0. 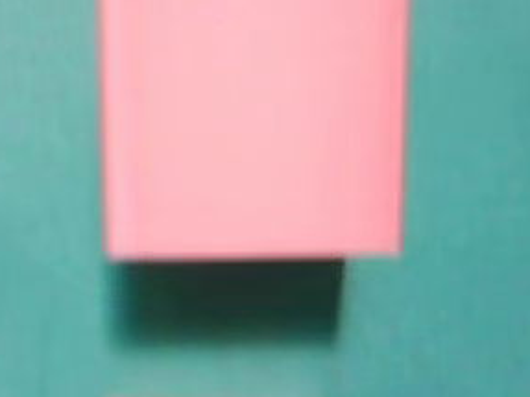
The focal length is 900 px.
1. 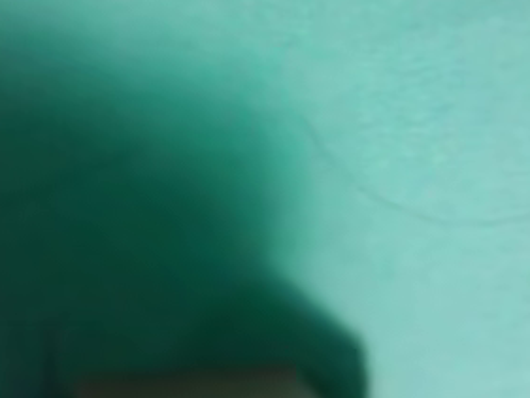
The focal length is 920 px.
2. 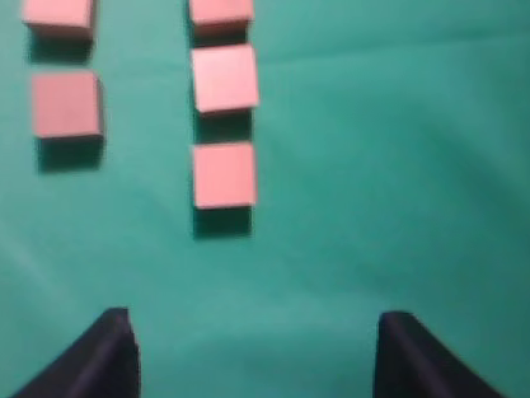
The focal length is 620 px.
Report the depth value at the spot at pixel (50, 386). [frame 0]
Approx. 0.118m

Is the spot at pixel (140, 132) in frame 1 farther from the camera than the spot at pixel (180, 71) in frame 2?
No

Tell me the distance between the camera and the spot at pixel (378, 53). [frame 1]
Approx. 0.123m

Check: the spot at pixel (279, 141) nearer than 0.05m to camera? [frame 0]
No

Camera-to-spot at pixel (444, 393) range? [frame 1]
Approx. 0.135m

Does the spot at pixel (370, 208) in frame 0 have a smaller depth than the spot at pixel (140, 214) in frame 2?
Yes

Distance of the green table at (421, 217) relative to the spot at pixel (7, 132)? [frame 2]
Approx. 0.221m

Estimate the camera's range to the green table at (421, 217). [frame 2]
Approx. 0.339m

